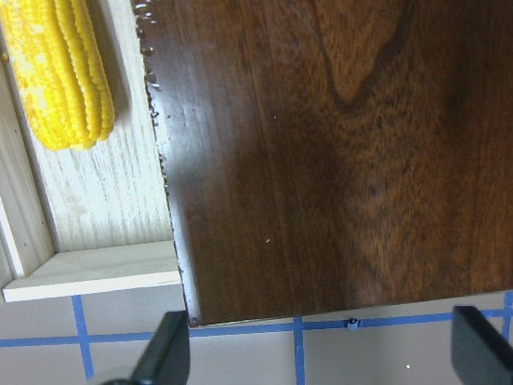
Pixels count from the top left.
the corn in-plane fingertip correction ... Left: 146 mm, up: 108 mm
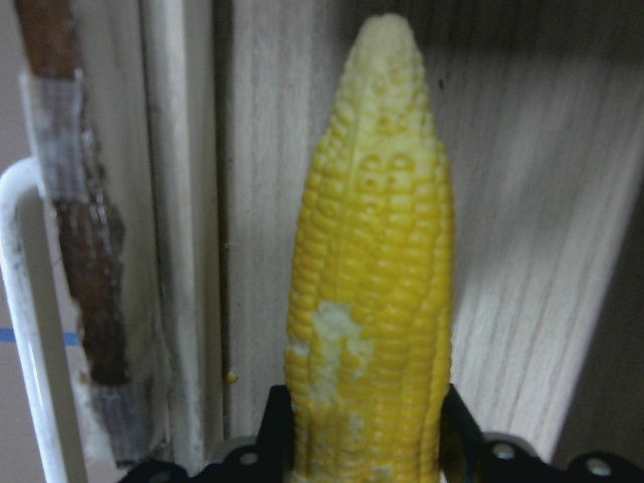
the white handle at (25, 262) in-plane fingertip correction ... Left: 94 mm, up: 56 mm
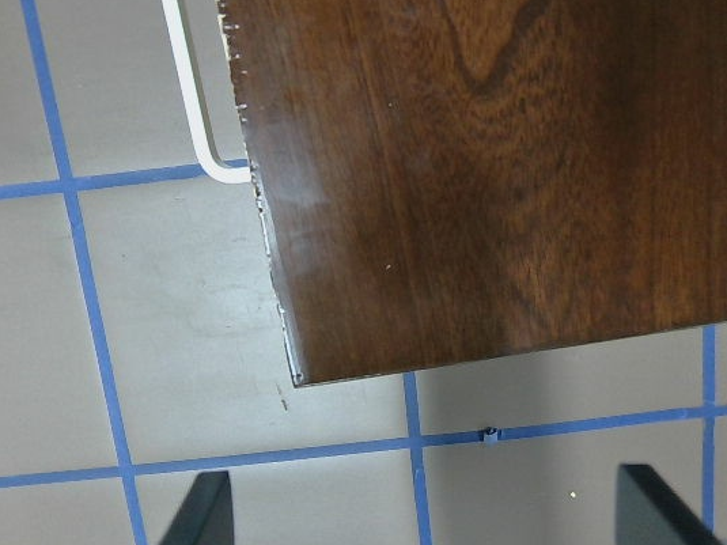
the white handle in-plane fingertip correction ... Left: 89 mm, up: 82 mm
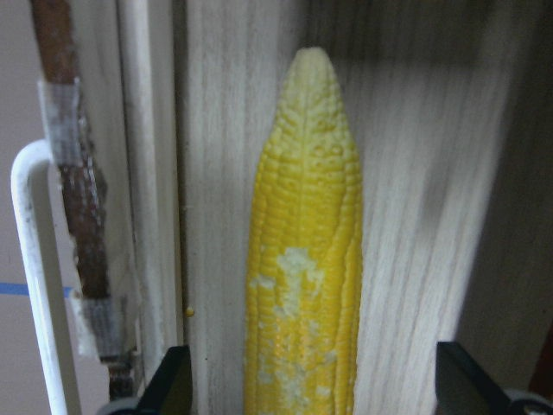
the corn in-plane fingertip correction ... Left: 3 mm, up: 40 mm
